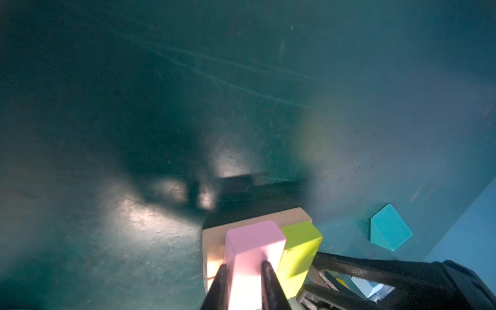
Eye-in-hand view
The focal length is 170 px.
Which side of the teal block at column 390, row 230 do I nudge, left or right, so it ends up farther from the middle of the image?
a: left
b: right
Answer:
a
Copying the photo's arrangement of the teal block at column 390, row 230 and the yellow cube at column 303, row 237 onto a shelf, which side would the yellow cube at column 303, row 237 occupy, left or right?
a: right
b: left
Answer:
b
Is it correct to say that the teal block at column 390, row 230 sits nearer to the camera than the yellow cube at column 303, row 237?
a: yes
b: no
Answer:
b
Which would a tape measure from the camera show a smaller reading for, the teal block at column 390, row 230 or the pink slab at column 255, row 242?
a: the teal block
b: the pink slab
Answer:
b
